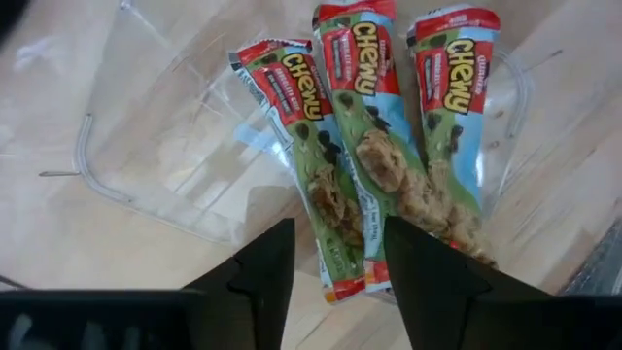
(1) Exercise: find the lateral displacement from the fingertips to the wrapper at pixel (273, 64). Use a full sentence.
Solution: I need to move sideways to line up with the wrapper at pixel (273, 64), and the move is 2.8 centimeters to the left.
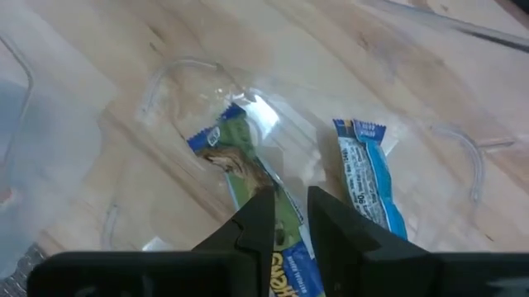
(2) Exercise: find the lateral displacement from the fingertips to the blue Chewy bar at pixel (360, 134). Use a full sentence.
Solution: I need to move sideways to line up with the blue Chewy bar at pixel (360, 134), and the move is 4.4 centimeters to the right.
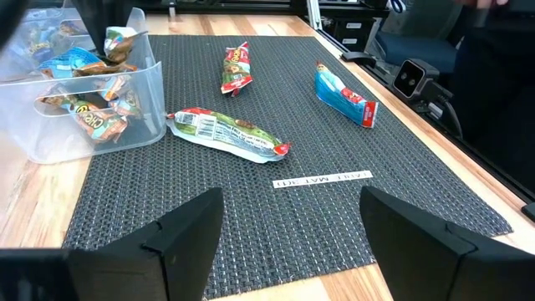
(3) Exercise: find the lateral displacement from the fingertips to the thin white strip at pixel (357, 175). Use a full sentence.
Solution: I need to move sideways to line up with the thin white strip at pixel (357, 175), and the move is 7.9 centimeters to the right.
